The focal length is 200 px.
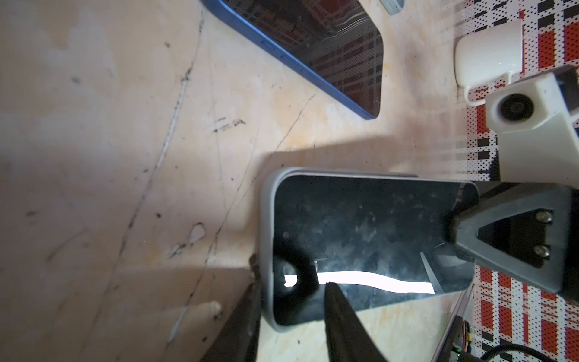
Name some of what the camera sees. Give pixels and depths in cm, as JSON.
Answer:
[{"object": "screen", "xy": [360, 225], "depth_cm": 11.2}]

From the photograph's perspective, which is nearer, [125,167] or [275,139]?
[125,167]

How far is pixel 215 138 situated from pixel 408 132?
22.2 centimetres

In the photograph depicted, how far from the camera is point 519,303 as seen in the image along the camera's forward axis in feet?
1.57

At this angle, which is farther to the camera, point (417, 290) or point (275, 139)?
point (417, 290)

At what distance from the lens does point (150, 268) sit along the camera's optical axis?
71mm

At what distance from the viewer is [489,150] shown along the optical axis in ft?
1.66

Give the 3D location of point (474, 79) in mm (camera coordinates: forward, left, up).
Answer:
(387, -342, 177)

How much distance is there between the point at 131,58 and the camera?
0.219 feet

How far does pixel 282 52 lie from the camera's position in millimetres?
99

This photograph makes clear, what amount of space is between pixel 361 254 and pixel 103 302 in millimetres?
108

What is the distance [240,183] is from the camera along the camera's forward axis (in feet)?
0.31

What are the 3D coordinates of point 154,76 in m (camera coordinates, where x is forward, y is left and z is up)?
(0.071, 0.049, 0.033)

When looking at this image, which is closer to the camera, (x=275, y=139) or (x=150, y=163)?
(x=150, y=163)

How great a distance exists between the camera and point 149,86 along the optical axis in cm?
7.0

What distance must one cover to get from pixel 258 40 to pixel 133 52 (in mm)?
50

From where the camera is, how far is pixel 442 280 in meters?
0.14
